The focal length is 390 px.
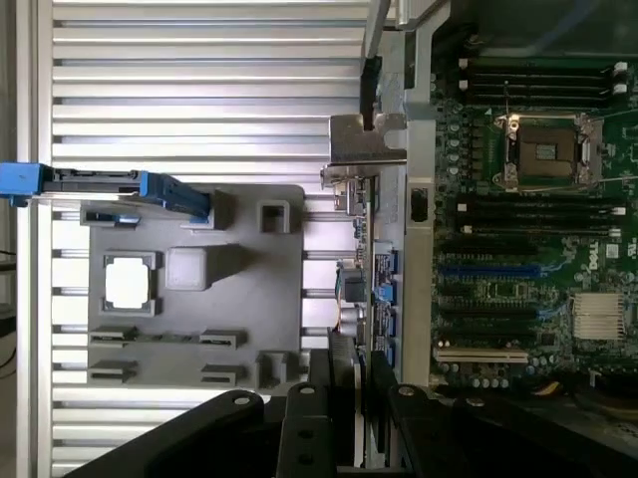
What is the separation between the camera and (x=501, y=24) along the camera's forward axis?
0.33 m

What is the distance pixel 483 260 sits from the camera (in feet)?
1.25

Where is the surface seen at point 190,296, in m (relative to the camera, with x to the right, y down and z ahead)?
(-0.131, 0.054, 0.401)

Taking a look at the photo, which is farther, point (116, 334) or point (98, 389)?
point (98, 389)

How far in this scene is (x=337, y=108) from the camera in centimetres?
40.3

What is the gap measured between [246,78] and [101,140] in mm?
167

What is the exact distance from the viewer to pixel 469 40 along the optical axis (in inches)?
13.75

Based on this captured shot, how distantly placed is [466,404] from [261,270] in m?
0.32

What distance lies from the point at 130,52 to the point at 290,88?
0.573 feet

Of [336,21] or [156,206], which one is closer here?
[156,206]

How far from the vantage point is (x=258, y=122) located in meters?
0.41

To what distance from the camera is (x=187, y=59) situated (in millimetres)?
408

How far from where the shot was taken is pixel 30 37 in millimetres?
403

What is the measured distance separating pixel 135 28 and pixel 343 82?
0.746 feet

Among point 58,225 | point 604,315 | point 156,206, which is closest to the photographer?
point 156,206

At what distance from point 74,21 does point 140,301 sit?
1.000 ft

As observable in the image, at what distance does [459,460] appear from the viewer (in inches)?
2.90

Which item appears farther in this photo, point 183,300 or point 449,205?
point 183,300

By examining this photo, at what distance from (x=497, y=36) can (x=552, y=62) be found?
0.07 meters

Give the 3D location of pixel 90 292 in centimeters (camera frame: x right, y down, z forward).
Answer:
(-23.5, 5.0, 40.1)

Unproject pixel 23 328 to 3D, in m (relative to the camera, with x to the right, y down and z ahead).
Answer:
(-0.309, 0.089, 0.406)

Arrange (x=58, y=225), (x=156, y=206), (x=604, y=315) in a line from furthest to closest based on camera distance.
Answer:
(x=58, y=225)
(x=604, y=315)
(x=156, y=206)

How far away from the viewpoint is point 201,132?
40.8 centimetres
